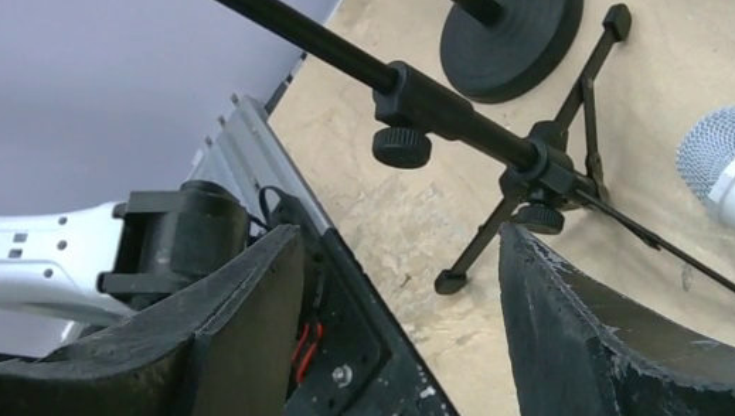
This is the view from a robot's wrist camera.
[request] At what distance from the camera does the spot at pixel [579, 235] appear, in mm?
[reply] 327
[request] At what distance from the camera does the spot at pixel [252, 283] appear, in mm?
[reply] 104
[request] At what distance from the camera does the spot at pixel [281, 171] appear, in mm?
[reply] 577
[request] At what distance from the camera does the spot at pixel [611, 385] appear, in mm?
[reply] 66
[request] At what distance from the camera does the spot at pixel [605, 95] appear, in mm?
[reply] 338
[request] At what distance from the camera does the spot at pixel [443, 381] appear, in mm?
[reply] 372
[request] Depth to the spot at pixel [604, 395], please. Measure in mm.
[reply] 69
[request] Distance, the spot at pixel [579, 235] to the spot at pixel [611, 385], in mm?
[reply] 276
